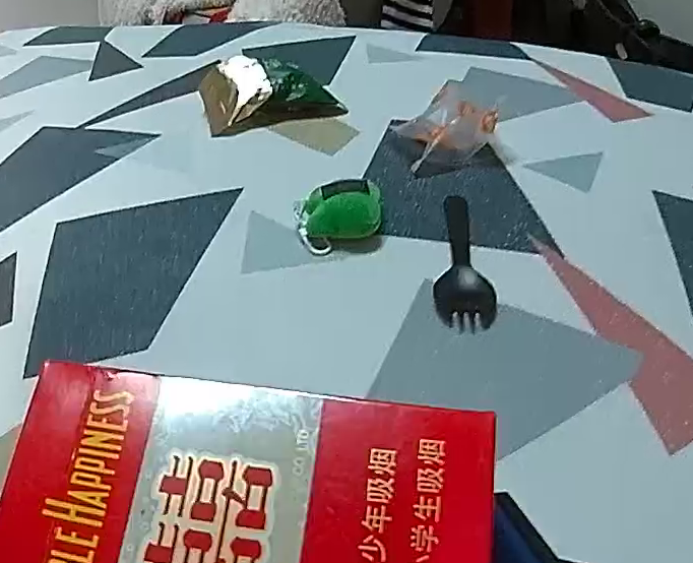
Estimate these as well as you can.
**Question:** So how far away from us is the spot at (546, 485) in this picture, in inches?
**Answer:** Approx. 8.2 inches.

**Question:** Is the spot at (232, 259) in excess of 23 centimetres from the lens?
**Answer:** Yes.

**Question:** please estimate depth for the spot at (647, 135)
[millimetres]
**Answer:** Approx. 422 millimetres.

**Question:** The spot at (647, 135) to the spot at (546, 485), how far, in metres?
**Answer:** Approx. 0.319 metres.

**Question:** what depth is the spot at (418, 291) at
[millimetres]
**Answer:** Approx. 289 millimetres.

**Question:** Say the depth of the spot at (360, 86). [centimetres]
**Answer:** Approx. 48.0 centimetres.

